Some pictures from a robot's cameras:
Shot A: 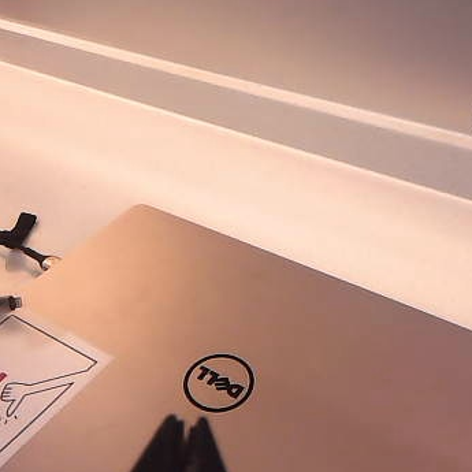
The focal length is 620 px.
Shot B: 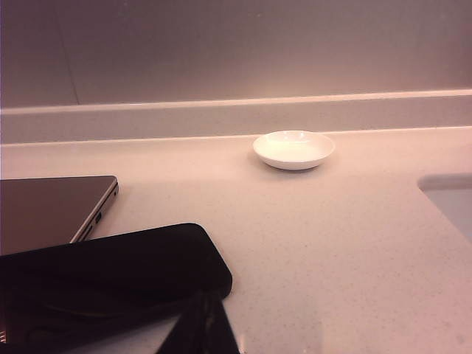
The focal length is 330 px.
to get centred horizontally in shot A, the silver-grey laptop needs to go left.
